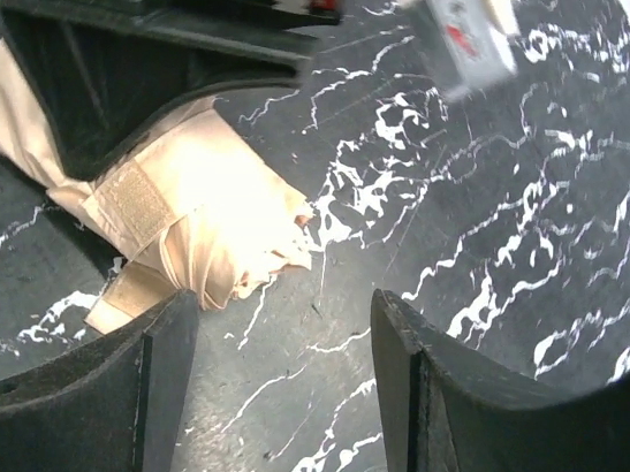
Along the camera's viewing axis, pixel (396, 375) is 0.103 m out.
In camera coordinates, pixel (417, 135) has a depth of 0.340 m.
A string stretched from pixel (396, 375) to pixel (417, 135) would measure 0.261 m.
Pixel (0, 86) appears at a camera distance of 0.193 m.
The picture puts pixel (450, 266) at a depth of 0.321 m.
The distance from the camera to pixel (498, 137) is 0.377 m.
